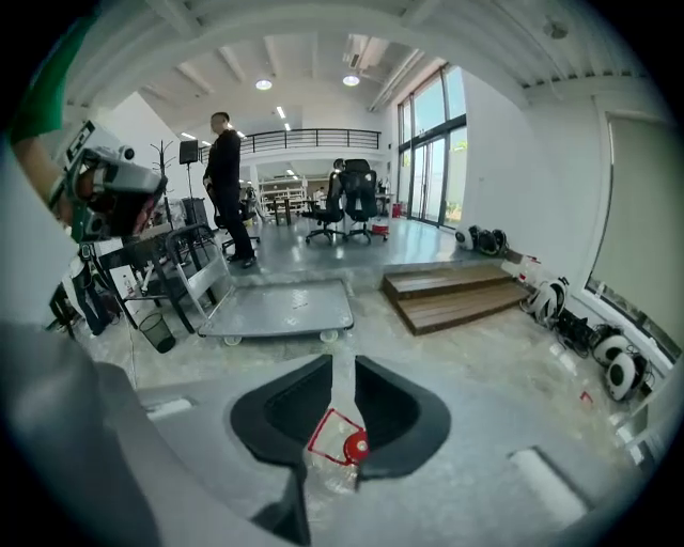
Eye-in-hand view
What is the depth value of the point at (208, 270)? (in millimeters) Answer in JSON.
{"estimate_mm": 977}
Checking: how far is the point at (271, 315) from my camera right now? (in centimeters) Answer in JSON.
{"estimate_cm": 107.5}
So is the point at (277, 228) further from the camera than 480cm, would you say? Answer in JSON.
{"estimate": false}
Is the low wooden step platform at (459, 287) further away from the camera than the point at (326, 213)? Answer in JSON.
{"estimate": false}
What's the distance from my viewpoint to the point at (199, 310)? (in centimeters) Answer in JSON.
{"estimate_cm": 83.1}
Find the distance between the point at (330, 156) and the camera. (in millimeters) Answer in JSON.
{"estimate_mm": 5250}
